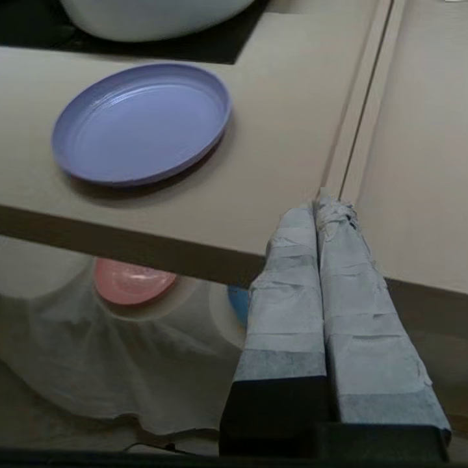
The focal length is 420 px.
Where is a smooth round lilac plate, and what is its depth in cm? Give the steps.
Pixel: (141, 124)
Edges: (53, 149), (230, 102)
Apparent span = sqrt((230 - 53)^2 + (149 - 102)^2) = 183 px
Real span ≈ 19.3 cm
Depth = focal length * real span / apparent span = 420 * 19.3 / 183 = 44.3 cm
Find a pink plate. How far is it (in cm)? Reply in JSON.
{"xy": [130, 283], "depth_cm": 83.2}
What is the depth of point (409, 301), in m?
0.340
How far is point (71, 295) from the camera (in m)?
0.855
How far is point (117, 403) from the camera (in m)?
0.908
